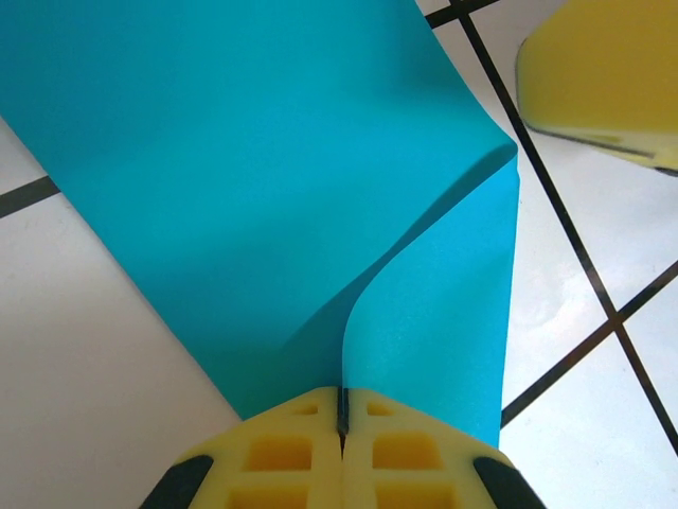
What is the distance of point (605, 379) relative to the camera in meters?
0.121

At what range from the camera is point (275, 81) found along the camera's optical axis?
0.097 metres

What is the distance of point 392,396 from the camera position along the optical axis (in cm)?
9.6

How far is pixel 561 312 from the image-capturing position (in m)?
0.117

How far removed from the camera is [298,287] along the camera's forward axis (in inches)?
3.69

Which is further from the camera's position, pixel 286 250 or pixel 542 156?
pixel 542 156

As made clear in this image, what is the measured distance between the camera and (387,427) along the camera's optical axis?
0.237 feet

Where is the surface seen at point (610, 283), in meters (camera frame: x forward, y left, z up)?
(0.124, -0.081, -0.008)

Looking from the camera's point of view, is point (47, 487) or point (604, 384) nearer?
point (47, 487)

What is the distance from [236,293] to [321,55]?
60 millimetres

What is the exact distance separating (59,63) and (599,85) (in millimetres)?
97

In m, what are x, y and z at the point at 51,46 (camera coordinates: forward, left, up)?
(0.083, 0.057, 0.042)

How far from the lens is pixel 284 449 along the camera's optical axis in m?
0.071

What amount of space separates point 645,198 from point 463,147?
0.068 m

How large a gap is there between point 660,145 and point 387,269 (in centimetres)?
5.6

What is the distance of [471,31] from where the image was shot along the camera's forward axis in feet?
0.377

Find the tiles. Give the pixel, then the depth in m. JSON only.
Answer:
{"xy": [95, 351], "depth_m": 0.082}
